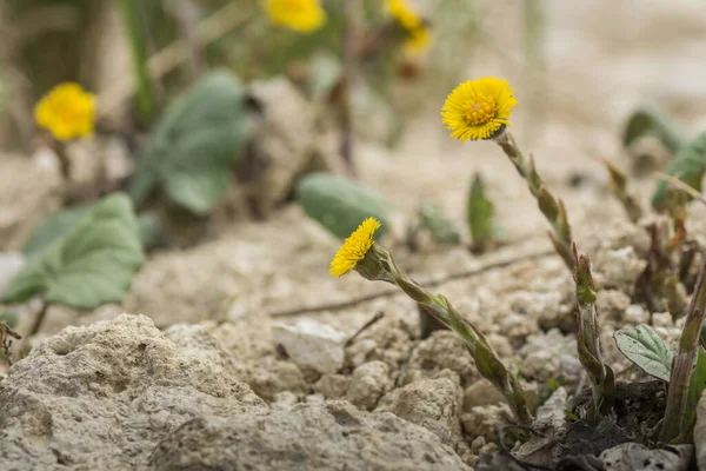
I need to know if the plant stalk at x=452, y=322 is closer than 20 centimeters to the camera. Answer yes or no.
no
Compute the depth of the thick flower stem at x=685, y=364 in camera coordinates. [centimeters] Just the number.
33.2
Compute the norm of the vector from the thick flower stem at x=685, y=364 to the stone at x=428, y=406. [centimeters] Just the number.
7.8
